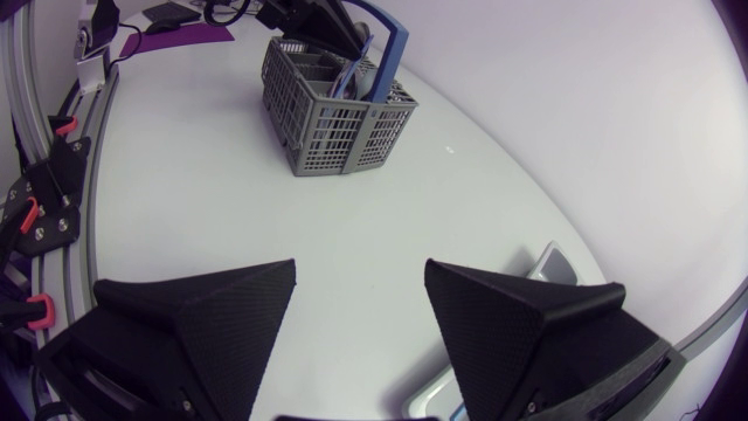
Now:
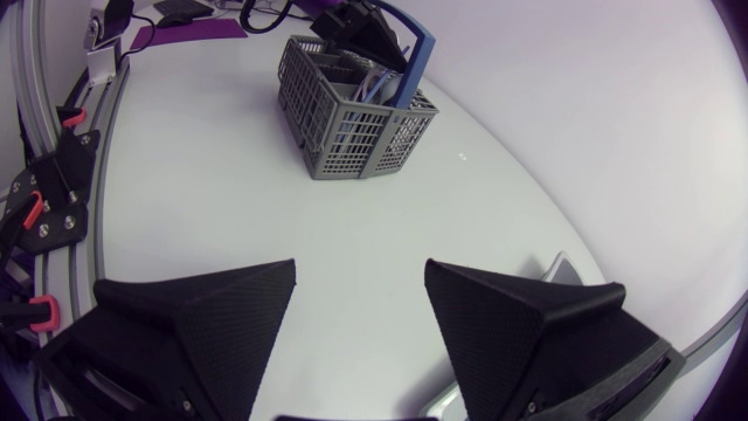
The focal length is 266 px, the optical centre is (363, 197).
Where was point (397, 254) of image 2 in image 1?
[380, 247]
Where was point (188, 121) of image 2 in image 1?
[175, 124]
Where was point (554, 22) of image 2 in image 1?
[539, 13]
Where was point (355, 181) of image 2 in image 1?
[338, 177]
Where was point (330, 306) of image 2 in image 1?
[311, 300]
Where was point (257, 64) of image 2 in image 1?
[242, 67]
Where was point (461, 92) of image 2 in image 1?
[448, 87]
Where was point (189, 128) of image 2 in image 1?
[176, 131]
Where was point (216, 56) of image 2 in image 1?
[203, 60]
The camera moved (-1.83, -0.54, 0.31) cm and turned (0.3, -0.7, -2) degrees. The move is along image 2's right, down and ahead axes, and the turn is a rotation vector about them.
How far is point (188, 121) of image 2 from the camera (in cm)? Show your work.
Match in image 1: (175, 124)
Lens distortion: too large to triangulate
Depth ≈ 32.0 cm
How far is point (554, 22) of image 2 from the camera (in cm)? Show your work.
Match in image 1: (539, 13)
Lens distortion: too large to triangulate
Depth ≈ 46.9 cm
